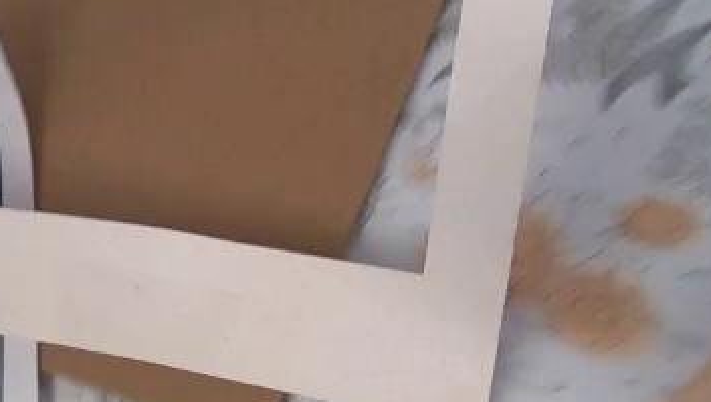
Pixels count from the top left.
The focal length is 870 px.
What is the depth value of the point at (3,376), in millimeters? 329
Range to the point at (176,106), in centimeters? 39.1
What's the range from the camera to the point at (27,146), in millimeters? 394
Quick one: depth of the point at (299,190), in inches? 13.8
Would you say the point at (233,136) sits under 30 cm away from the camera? no
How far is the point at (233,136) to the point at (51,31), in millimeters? 140
